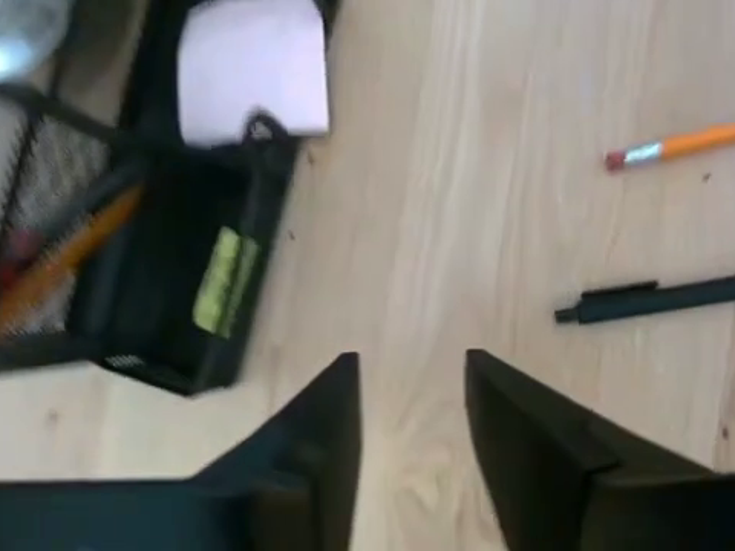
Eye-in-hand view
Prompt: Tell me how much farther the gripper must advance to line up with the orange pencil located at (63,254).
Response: ~10.1 centimeters.

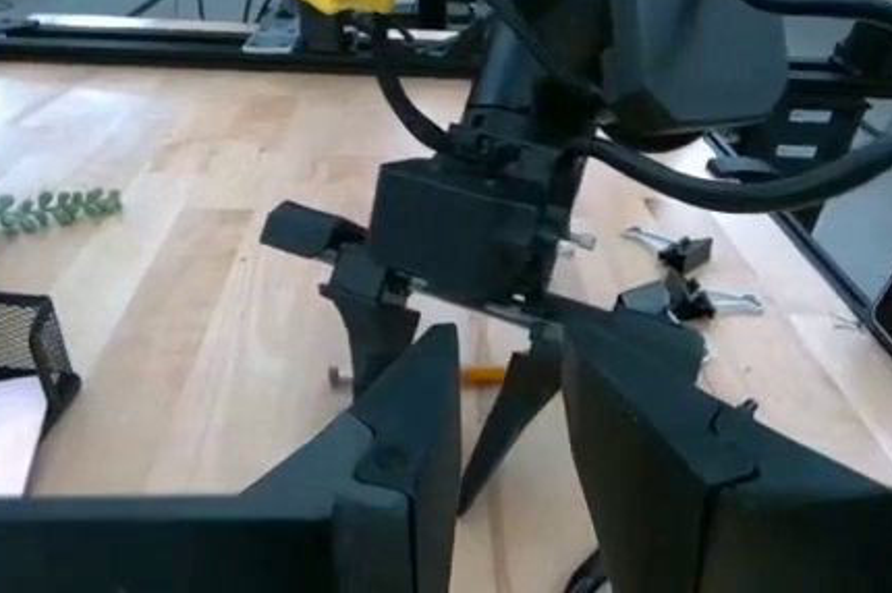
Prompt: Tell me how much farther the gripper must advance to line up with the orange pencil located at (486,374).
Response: ~19.5 centimeters.

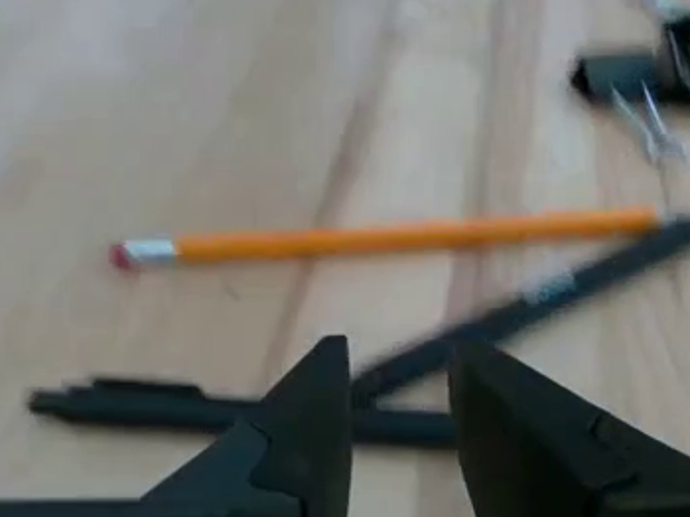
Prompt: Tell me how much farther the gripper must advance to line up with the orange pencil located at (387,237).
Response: ~9.9 centimeters.

